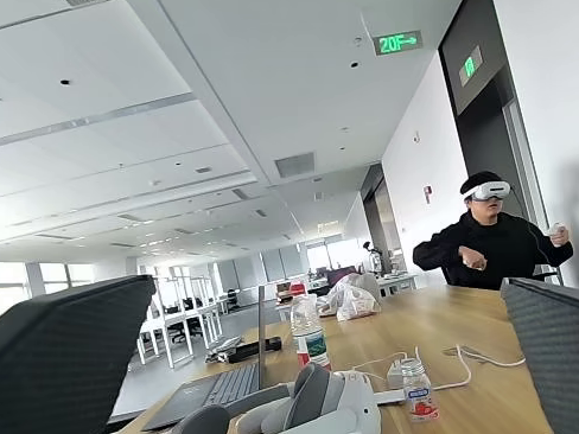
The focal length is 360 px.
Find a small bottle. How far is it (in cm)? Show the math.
Position in the image: (419, 390)
Opposite edges: (409, 358), (425, 419)
Span in pixels = √((425 - 409)² + (419 - 358)²) = 63 px
True span ≈ 8.3 cm
Distance = focal length × true span / span in pixels = 360 × 8.3 / 63 = 47.4 cm
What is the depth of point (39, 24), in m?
1.719
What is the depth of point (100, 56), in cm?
204.0
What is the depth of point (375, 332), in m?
1.098
